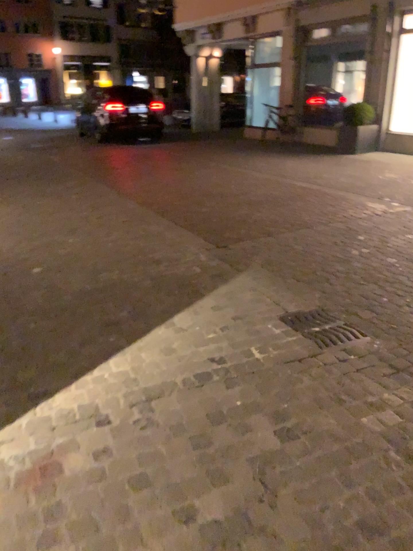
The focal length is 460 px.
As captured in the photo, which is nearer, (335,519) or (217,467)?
(335,519)

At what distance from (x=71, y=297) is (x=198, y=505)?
6.78 feet

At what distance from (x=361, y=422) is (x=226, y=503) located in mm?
750

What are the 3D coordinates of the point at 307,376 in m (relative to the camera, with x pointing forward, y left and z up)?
(2.36, -0.52, -0.55)

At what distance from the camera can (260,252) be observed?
4.23 meters

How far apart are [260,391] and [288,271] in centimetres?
169

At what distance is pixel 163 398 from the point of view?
2.19 m

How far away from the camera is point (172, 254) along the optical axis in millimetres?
4242

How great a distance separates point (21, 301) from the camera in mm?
3264

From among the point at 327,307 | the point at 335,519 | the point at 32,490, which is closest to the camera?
the point at 335,519

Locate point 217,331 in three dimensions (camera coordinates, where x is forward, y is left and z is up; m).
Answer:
(2.84, -0.07, -0.38)

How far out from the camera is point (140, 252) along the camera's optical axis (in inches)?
169

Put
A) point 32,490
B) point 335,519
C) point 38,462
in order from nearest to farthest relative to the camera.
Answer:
point 335,519, point 32,490, point 38,462

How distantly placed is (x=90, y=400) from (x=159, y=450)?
0.48 meters

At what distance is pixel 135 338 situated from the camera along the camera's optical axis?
9.04 feet

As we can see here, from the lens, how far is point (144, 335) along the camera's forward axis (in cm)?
278

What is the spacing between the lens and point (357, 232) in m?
4.61

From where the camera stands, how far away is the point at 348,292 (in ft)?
11.0

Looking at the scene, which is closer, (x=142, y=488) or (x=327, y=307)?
(x=142, y=488)

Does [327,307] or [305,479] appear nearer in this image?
[305,479]

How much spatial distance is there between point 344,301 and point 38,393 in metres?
2.07

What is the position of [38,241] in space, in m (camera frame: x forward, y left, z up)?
(4.63, 1.68, 0.29)

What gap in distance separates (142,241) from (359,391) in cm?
288
